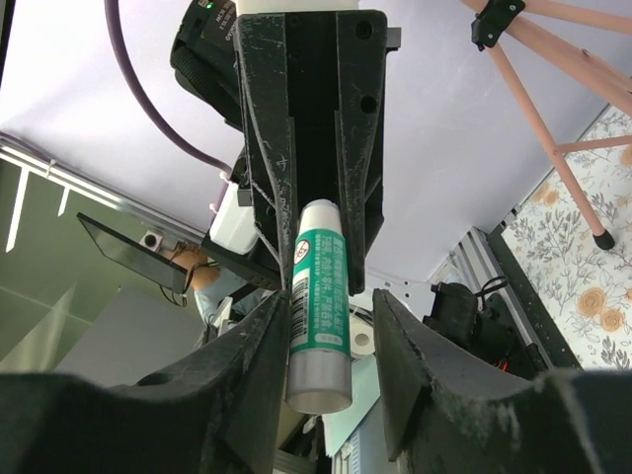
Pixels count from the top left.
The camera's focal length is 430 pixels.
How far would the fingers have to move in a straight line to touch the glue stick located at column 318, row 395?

1.5 in away.

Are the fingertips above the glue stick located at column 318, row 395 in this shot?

Yes.

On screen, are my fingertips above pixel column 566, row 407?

Yes.

